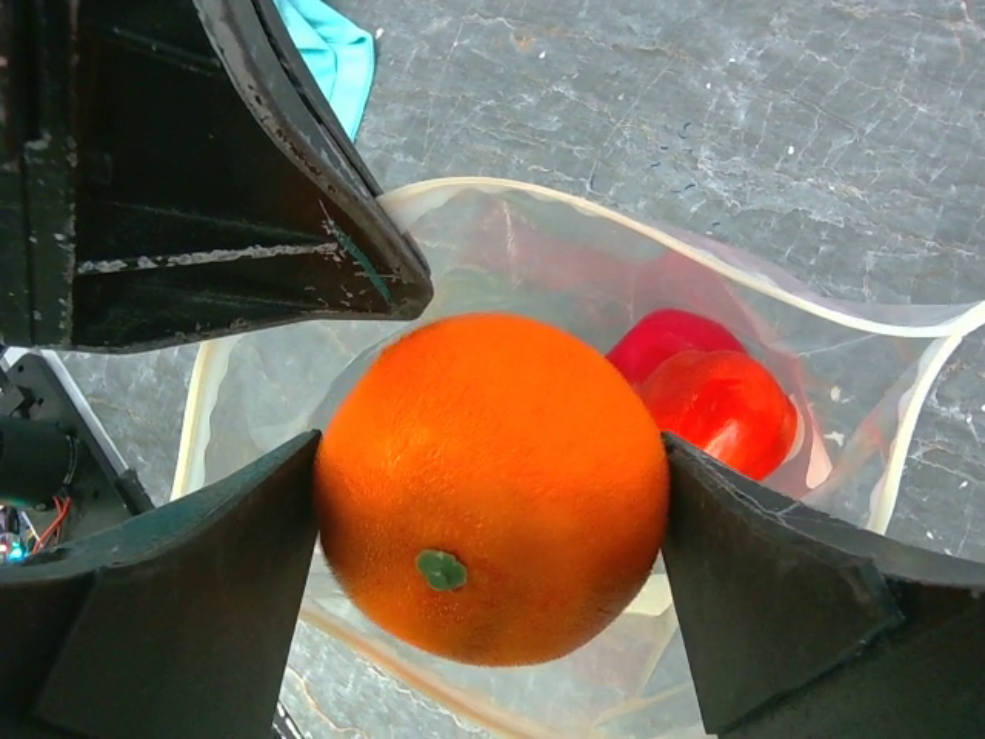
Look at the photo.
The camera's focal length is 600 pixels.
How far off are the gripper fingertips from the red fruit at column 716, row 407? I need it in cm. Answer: The fingertips are 11.5 centimeters from the red fruit at column 716, row 407.
